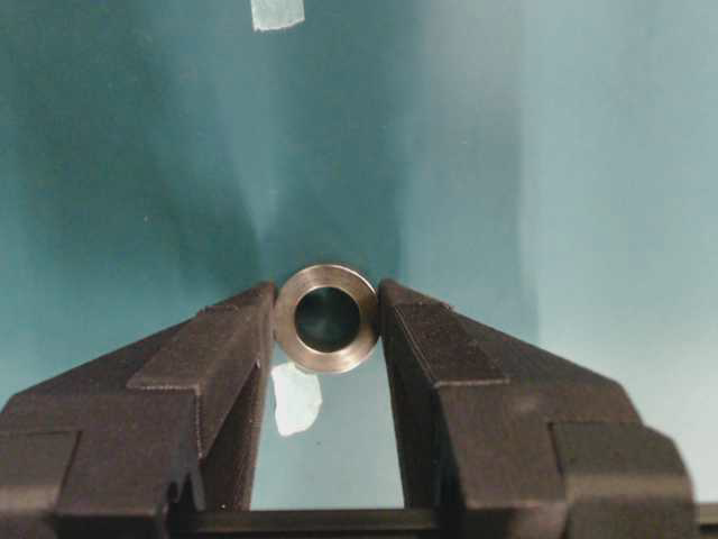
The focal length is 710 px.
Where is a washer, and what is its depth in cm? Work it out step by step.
Position in the image: (327, 318)
Endpoints: (326, 264), (326, 372)
Size in the image = 372 - 264 = 108 px
Actual size ≈ 2.6 cm
Depth = focal length · actual size / size in the image = 710 · 2.6 / 108 = 17.1 cm
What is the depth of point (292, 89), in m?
0.16
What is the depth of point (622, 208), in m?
0.16
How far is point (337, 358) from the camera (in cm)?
17.2
